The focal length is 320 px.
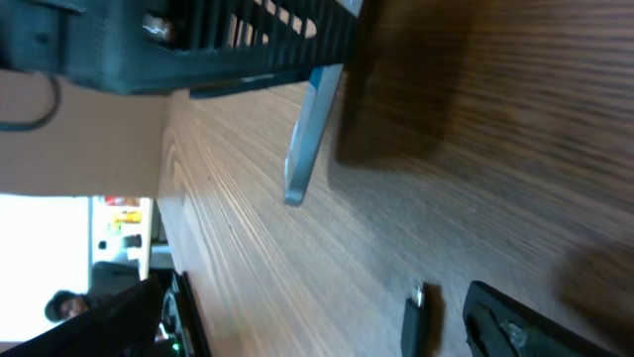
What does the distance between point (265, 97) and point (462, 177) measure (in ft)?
0.634

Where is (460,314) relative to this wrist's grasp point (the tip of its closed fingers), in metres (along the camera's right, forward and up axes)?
(0.055, 0.025, -0.017)

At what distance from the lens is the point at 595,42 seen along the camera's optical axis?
8.8 cm

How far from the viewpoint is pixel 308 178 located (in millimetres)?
128

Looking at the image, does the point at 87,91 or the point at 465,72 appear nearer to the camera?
the point at 465,72

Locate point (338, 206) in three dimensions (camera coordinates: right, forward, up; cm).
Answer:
(1.4, 18.5, -1.6)

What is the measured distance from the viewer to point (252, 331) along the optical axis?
289mm

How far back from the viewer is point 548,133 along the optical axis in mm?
97

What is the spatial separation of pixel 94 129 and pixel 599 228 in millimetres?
878

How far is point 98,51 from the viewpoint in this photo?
0.088 meters

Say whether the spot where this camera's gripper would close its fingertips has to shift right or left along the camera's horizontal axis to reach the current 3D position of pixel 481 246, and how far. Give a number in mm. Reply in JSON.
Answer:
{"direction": "right", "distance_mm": 60}

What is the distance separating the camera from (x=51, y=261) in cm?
219.7

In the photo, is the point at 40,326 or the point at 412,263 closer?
the point at 412,263

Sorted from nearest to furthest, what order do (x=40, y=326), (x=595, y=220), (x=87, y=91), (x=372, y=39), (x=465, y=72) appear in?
(x=595, y=220) < (x=465, y=72) < (x=372, y=39) < (x=87, y=91) < (x=40, y=326)

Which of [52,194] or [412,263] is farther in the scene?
[52,194]

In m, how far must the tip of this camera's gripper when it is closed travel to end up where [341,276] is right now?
0.091

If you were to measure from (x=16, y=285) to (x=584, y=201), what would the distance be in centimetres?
302.3

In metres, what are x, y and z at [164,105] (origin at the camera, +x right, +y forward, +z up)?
(-0.362, 0.778, 0.176)

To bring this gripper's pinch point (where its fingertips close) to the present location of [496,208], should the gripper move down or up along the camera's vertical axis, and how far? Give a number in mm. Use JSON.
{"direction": "up", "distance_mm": 24}

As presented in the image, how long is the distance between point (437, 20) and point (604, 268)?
0.104 m

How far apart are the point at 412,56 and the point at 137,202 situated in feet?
7.777

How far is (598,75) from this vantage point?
88 millimetres

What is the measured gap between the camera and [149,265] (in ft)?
7.121

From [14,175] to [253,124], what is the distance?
72.8 centimetres

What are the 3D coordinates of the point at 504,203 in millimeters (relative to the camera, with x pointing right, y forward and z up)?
(64, 107, -9)

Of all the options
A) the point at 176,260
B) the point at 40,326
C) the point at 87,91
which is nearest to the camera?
the point at 176,260

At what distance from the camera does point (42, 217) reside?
2.106 metres
